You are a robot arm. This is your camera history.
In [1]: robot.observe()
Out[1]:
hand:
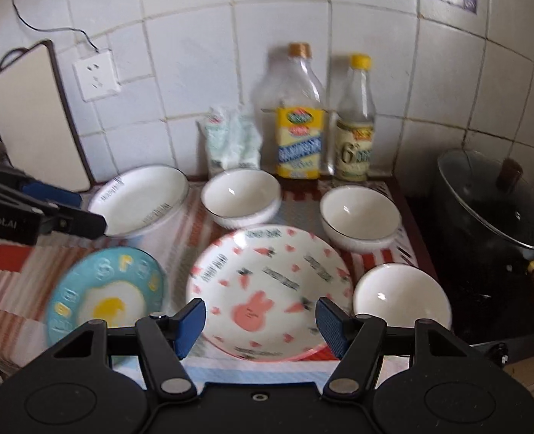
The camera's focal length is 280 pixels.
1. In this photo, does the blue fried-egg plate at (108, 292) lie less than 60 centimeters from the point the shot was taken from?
yes
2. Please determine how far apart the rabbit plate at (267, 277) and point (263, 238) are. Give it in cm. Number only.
5.9
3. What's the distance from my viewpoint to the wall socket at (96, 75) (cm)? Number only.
41.7
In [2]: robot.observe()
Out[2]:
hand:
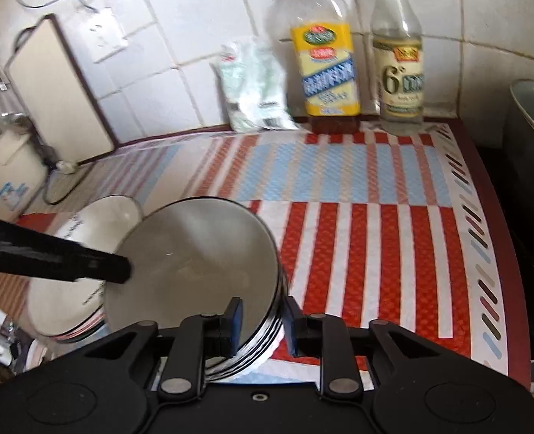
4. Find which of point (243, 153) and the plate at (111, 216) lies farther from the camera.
point (243, 153)
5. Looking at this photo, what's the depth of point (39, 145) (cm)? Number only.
58.5
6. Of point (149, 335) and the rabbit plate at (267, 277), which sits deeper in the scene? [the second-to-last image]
rabbit plate at (267, 277)
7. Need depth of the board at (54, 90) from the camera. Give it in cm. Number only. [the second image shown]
44.3
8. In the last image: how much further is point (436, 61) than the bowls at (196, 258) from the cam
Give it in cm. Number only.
13.5
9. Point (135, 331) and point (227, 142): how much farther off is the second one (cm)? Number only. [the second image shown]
36.0
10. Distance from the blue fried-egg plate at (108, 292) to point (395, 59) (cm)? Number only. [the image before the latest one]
58.8
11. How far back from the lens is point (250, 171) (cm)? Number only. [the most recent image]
37.3
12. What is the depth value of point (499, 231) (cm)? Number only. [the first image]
27.7
